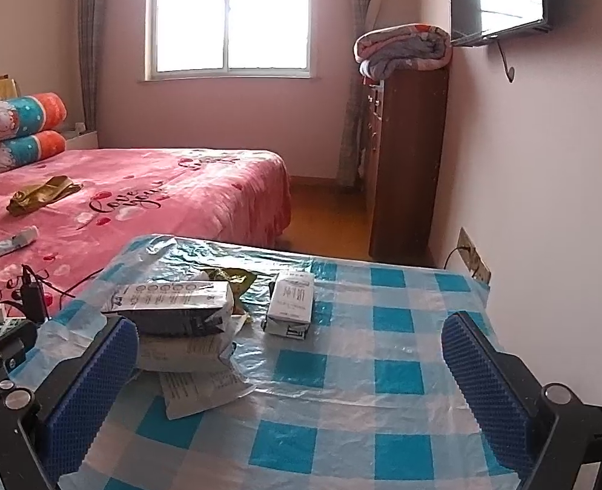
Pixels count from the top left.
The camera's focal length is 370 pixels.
Which one is deeper in the image, the spot at <11, 182> or the spot at <432, 362>?
(a) the spot at <11, 182> (b) the spot at <432, 362>
Answer: a
Which one is deeper in the image, the spot at <296, 37> or the spot at <515, 8>?
(a) the spot at <515, 8> (b) the spot at <296, 37>
Answer: b
Which one is deeper in the image, the spot at <394, 13> or the spot at <329, 301>?
(a) the spot at <329, 301> (b) the spot at <394, 13>
Answer: b
Range to the spot at <20, 31>?
(a) 13.1 feet (b) 6.4 feet
Answer: b
Tell me how far it is between the spot at <394, 13> and the spot at <515, 8>.
(a) 6.4 feet (b) 9.8 feet (c) 15.1 feet (d) 23.1 feet
Answer: a
